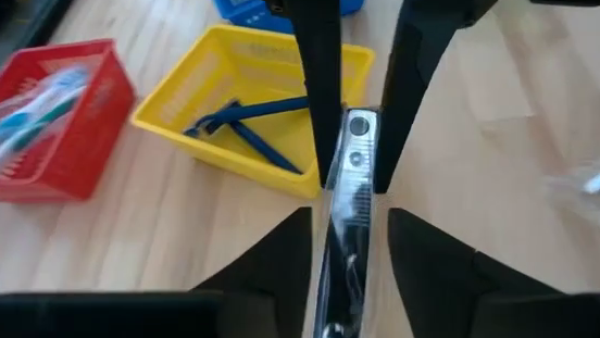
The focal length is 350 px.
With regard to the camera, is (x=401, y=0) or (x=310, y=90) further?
(x=401, y=0)

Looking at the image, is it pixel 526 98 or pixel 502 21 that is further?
pixel 502 21

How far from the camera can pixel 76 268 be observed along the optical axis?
274 mm

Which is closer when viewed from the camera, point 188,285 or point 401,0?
point 188,285

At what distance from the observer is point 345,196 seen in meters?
0.101

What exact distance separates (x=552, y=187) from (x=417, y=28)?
18.6 cm

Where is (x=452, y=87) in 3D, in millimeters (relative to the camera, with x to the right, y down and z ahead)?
(125, -67, 280)

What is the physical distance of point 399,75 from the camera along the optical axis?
0.339ft

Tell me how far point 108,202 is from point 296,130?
0.168 m

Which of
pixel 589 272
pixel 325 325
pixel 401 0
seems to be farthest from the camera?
pixel 401 0

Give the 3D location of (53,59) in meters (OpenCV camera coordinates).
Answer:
(-0.234, -0.105, 0.345)

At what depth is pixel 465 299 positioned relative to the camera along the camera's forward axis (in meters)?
0.059

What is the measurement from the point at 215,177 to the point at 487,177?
0.670 feet

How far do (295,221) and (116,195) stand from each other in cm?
25.9

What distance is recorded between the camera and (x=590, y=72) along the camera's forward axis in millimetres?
258

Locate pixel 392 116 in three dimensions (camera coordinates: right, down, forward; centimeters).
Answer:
(2.9, -1.6, 10.7)

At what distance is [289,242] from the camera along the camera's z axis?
8.1 cm

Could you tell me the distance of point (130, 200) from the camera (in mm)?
297

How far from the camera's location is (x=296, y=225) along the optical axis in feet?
0.301

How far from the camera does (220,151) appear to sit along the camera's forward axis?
8.99 inches

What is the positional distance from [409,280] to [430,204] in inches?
6.30

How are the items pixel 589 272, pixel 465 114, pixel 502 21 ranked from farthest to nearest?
1. pixel 502 21
2. pixel 465 114
3. pixel 589 272

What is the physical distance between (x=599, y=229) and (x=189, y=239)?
0.270 m
